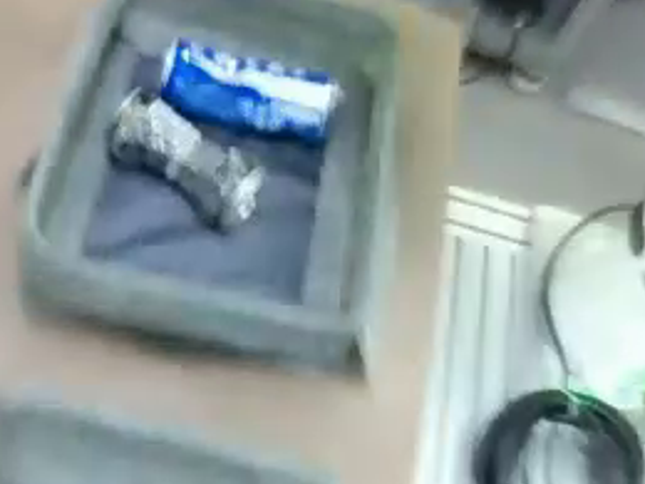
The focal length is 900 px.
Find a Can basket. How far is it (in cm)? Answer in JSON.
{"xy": [336, 202], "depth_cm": 67.3}
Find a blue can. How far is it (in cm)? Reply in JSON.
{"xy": [249, 93], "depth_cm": 64.9}
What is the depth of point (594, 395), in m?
0.787
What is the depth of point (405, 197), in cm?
69.9
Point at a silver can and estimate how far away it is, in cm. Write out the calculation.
Location: (187, 157)
Edge pixels: (118, 115), (255, 210)
Size in the image = √((255 − 118)² + (210 − 115)²) = 167 px
Physical size ≈ 12.0 cm
Distance = focal length × physical size ÷ size in the image = 900 × 12.0 ÷ 167 = 64.7 cm
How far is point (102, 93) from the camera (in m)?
0.667
